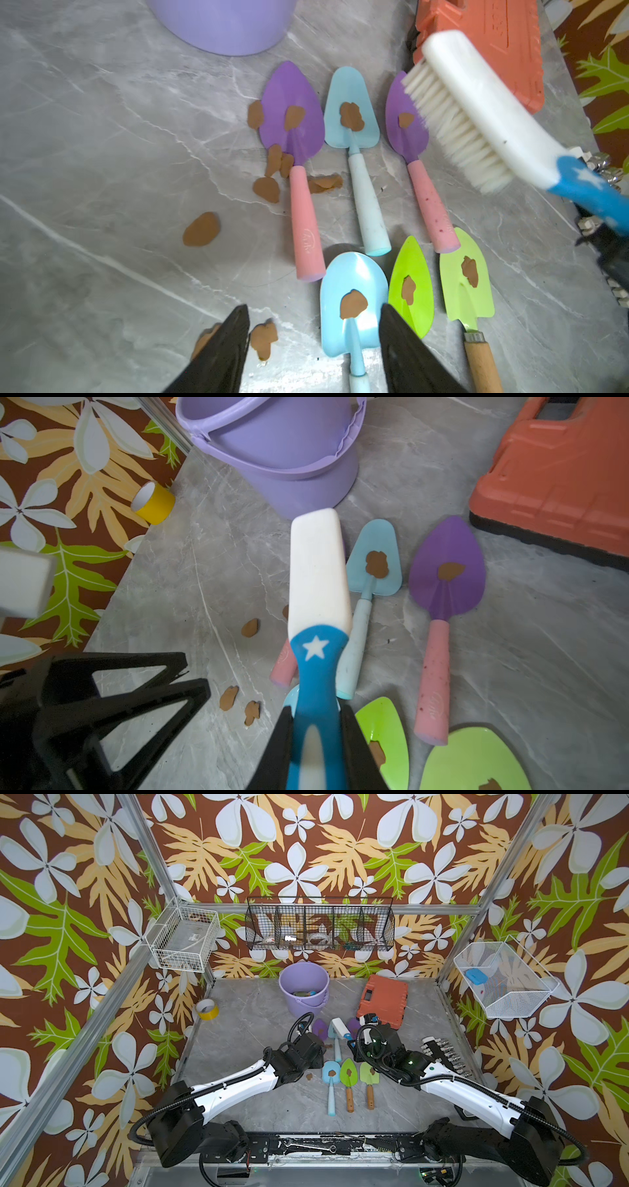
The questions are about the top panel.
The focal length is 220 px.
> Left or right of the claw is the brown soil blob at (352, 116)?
right
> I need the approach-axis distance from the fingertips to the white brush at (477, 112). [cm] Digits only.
4.9
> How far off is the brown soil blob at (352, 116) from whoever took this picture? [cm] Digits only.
26.3
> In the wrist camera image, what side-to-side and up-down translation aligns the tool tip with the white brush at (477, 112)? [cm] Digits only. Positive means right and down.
(7.9, -7.3)
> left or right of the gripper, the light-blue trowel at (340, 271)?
right
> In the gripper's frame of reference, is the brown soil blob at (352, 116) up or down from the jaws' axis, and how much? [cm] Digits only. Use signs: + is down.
-4.7
